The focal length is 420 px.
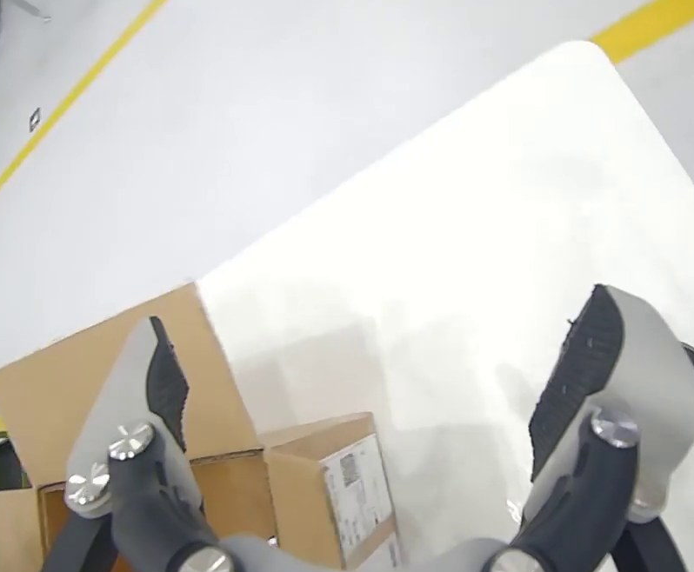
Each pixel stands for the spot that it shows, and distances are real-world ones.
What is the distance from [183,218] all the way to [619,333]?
1.640 meters

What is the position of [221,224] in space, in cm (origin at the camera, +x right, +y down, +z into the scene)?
(-43.9, -20.6, 145.1)

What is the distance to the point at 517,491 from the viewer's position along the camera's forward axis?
33.6 cm

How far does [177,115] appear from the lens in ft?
5.553

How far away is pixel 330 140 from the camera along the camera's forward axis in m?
1.284

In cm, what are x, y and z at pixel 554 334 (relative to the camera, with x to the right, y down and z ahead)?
(17.4, 4.2, 33.8)

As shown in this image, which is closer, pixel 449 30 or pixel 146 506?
pixel 146 506

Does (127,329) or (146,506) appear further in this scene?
(127,329)

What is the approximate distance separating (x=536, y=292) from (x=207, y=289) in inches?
16.37

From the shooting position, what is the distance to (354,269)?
45.5cm

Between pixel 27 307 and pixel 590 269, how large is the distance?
2.484 metres

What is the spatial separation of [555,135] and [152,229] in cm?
159.5

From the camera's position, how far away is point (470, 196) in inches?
15.63

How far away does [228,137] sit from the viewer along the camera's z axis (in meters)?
1.521

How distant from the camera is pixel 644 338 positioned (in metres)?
0.080

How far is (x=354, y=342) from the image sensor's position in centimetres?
44.2

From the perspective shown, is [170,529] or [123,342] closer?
[170,529]

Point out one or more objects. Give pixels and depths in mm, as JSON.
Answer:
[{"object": "box", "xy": [325, 481], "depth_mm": 274}, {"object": "white table", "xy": [533, 202], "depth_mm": 363}]
